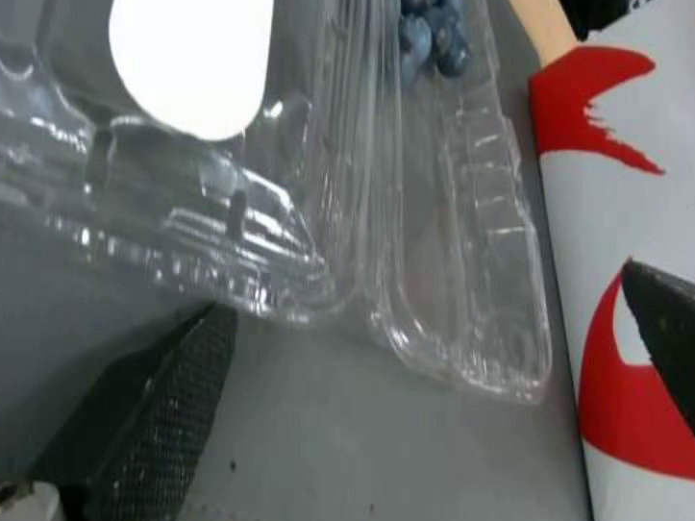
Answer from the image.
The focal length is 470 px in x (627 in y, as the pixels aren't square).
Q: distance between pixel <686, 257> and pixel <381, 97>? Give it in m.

0.209 m

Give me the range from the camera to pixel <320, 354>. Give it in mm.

136 mm

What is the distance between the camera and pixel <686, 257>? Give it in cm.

26.3 cm

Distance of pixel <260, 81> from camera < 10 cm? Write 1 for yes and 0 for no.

0

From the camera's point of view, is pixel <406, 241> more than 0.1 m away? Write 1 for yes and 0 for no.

1

